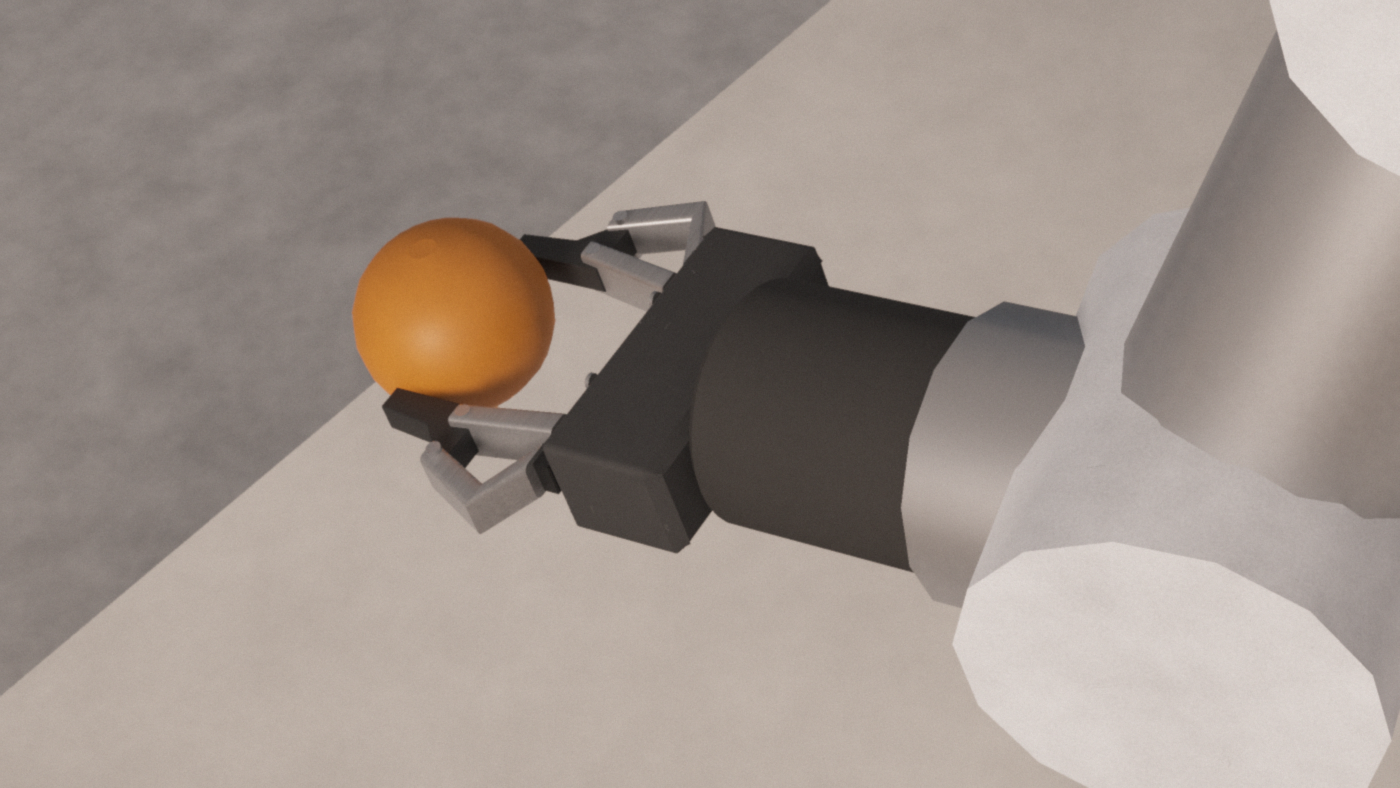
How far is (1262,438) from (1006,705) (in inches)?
4.07

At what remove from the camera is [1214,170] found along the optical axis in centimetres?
68.6

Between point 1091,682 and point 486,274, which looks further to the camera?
point 486,274

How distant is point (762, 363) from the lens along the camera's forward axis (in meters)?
0.784

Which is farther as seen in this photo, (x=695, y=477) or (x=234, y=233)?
(x=234, y=233)

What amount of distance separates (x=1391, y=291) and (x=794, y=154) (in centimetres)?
69.9

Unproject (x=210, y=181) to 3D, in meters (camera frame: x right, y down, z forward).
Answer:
(-0.452, -0.196, 2.744)

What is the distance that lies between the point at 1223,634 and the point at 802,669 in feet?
1.506

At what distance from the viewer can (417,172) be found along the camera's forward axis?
2714mm

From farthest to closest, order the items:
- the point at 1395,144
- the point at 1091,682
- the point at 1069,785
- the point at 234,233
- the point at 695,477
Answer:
the point at 234,233, the point at 1069,785, the point at 695,477, the point at 1091,682, the point at 1395,144

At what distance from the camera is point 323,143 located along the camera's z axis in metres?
2.759

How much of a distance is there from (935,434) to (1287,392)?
0.346ft

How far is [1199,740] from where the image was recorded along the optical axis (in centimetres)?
72.0

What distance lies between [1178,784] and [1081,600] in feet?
0.228

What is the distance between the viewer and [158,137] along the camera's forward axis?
2797mm

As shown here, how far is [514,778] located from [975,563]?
40.9cm

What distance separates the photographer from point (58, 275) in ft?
8.808

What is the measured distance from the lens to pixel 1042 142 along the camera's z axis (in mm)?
1316

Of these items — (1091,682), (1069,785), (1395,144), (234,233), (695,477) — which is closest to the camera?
(1395,144)

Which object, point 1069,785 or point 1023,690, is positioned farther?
point 1069,785

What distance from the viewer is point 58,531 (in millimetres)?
2470

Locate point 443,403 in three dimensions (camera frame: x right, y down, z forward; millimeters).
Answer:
(-74, 3, 852)

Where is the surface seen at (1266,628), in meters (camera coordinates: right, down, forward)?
(0.129, 0.054, 0.679)
